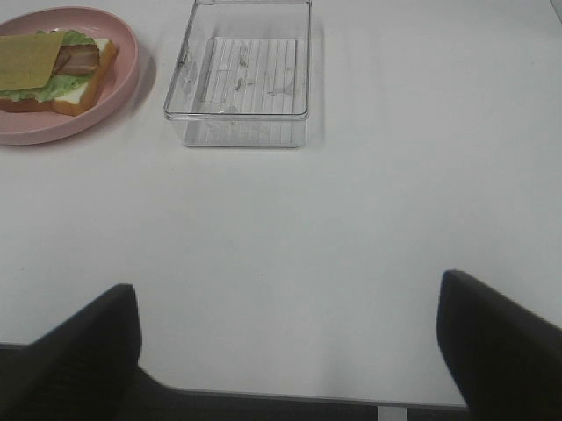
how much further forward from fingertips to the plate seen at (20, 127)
That'd be 34.8 centimetres.
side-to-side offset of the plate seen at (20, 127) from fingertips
Just about 25.6 centimetres left.
